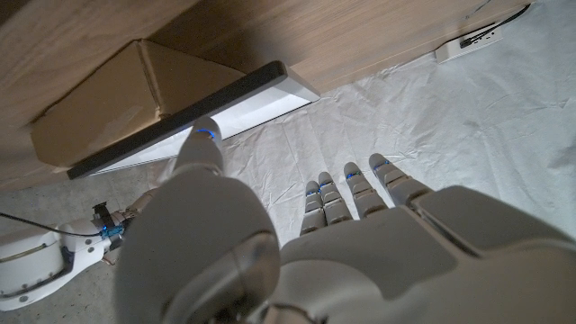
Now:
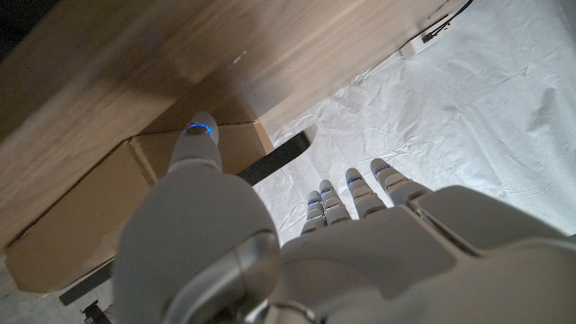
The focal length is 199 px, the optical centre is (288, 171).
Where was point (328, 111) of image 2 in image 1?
[346, 98]
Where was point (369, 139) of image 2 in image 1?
[381, 135]
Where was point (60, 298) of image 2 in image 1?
[68, 172]
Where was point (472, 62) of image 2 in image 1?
[509, 81]
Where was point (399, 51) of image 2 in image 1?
[433, 53]
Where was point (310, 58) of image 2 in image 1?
[320, 17]
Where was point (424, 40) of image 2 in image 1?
[461, 45]
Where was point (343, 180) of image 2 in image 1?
[345, 170]
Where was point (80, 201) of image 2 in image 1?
[93, 89]
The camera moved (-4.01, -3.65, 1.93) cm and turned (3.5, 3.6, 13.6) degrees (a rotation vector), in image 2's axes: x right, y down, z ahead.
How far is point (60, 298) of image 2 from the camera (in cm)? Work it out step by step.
Same point in image 1: (68, 172)
Lens distortion: small, but non-square pixels can throw off triangulation
Depth: about 19.2 cm
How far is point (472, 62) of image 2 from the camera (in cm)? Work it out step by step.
Same point in image 1: (509, 81)
Lens distortion: small, but non-square pixels can throw off triangulation
Depth: about 67.2 cm
